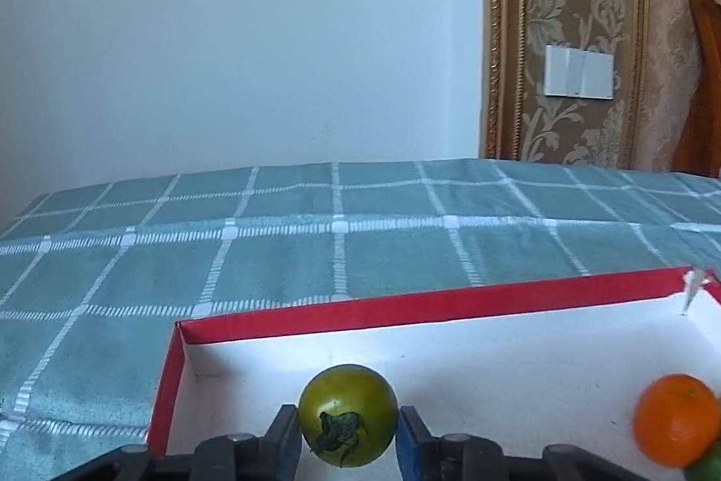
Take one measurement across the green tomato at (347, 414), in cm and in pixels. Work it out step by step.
Real size ~ 3.1 cm
Edges: (346, 365), (350, 466)
Size in the image = sqrt((350 - 346)**2 + (466 - 365)**2) = 101 px
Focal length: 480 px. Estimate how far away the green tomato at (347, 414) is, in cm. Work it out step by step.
Distance = focal length * real size / size in the image = 480 * 3.1 / 101 = 14.7 cm
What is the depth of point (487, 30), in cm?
63.8
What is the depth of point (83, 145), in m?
0.63
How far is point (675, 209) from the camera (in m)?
0.44
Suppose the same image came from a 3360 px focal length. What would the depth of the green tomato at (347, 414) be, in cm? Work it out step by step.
Distance = focal length * real size / size in the image = 3360 * 3.1 / 101 = 103.1 cm
